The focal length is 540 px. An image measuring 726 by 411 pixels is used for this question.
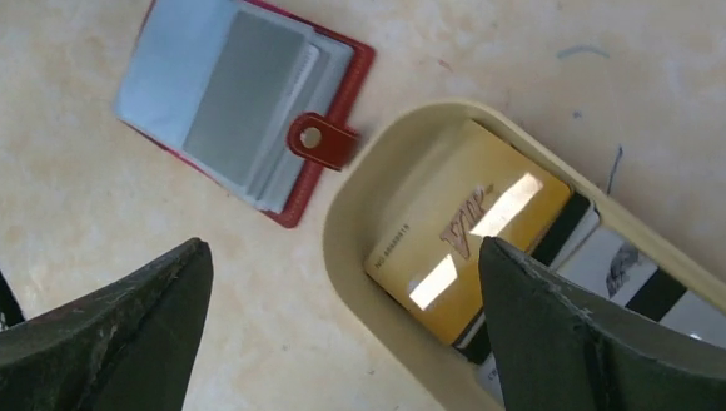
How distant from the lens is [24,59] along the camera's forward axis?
15.61 inches

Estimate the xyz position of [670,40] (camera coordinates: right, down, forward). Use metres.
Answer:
(0.125, -0.067, 0.215)

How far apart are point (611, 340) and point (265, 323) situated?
0.236 meters

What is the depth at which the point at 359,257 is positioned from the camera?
255 mm

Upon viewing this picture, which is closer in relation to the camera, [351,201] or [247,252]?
[351,201]

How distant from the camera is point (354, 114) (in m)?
0.276

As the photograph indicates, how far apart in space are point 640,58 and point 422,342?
0.496ft

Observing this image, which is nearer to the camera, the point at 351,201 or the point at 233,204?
the point at 351,201

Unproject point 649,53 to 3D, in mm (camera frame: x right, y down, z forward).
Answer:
(118, -63, 219)

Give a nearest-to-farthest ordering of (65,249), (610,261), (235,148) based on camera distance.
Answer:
(610,261) < (235,148) < (65,249)

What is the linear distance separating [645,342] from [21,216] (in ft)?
1.392

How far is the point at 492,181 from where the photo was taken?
0.232 metres

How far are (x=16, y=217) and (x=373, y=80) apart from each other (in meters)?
0.295

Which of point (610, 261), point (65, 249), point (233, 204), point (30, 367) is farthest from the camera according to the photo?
point (65, 249)

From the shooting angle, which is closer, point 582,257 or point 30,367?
point 30,367

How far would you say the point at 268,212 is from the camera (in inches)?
11.46

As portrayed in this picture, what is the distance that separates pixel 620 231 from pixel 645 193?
1.9 centimetres

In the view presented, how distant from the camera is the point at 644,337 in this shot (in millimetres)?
84

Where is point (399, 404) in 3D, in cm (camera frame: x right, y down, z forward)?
(1.8, 9.4, 26.3)

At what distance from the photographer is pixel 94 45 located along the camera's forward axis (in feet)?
1.192

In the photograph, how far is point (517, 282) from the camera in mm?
119

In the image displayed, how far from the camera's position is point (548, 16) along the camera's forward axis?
23.6cm

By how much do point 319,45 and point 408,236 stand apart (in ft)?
0.345
